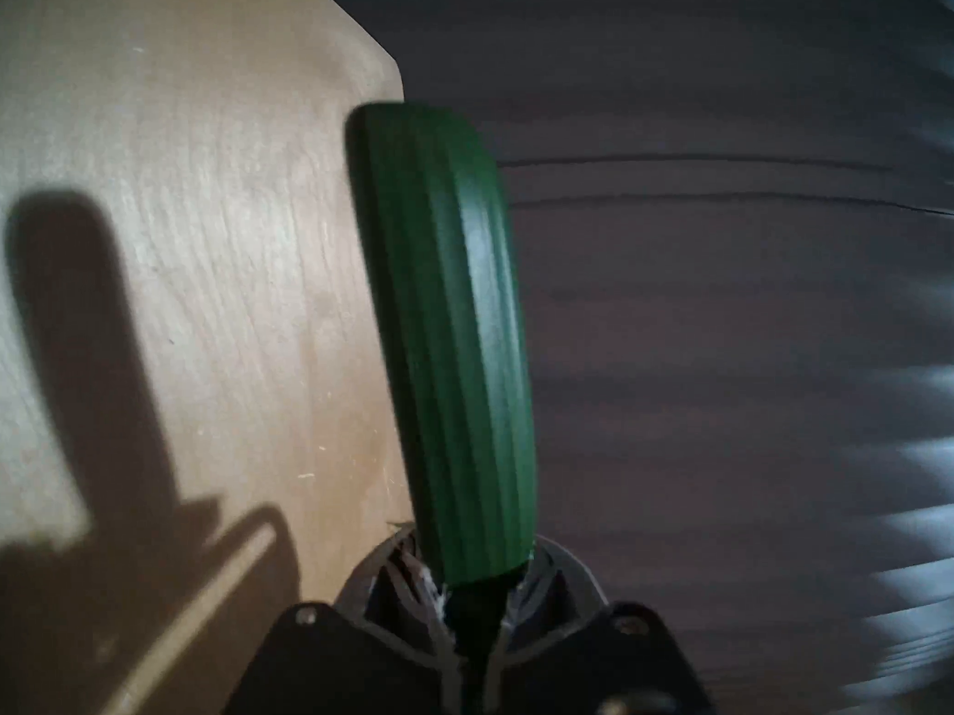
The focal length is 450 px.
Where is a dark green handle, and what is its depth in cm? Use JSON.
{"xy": [429, 205], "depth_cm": 6.7}
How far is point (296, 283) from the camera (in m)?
0.185
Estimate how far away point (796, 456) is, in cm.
110.0
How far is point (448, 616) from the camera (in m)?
0.092
